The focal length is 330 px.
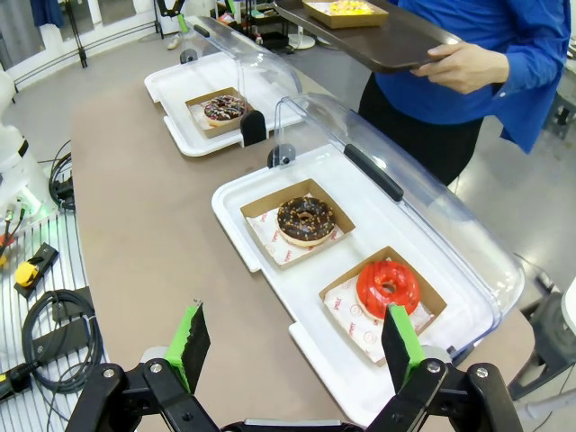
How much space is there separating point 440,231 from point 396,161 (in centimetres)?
11.0

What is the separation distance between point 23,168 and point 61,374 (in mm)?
534

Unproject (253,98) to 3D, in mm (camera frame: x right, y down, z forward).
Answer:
(-89, -316, 787)

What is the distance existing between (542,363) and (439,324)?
49.05 inches

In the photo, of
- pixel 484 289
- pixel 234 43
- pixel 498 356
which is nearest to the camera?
pixel 484 289

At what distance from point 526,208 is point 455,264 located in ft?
6.801

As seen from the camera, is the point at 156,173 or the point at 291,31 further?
the point at 291,31

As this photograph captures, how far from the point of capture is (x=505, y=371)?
1.258 feet

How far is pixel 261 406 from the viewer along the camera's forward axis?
37.2 centimetres

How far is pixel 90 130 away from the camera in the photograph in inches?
29.05

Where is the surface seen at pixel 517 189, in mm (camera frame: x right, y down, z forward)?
(1626, -235, 1898)

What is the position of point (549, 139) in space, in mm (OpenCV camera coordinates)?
(2495, -790, 2322)

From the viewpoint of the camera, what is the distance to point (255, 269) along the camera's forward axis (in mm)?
467

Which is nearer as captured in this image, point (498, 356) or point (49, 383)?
point (498, 356)

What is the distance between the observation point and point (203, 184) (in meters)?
0.605

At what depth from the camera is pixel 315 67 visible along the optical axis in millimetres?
2801

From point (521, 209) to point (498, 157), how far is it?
0.511m

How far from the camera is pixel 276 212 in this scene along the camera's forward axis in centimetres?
55.4

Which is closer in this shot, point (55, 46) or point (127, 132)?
point (127, 132)

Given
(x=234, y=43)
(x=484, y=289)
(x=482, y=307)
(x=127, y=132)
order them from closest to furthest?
(x=484, y=289), (x=482, y=307), (x=234, y=43), (x=127, y=132)

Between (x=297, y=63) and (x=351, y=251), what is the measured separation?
2803 mm

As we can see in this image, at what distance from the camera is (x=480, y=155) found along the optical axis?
2.099 metres

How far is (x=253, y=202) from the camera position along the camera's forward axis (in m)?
0.532
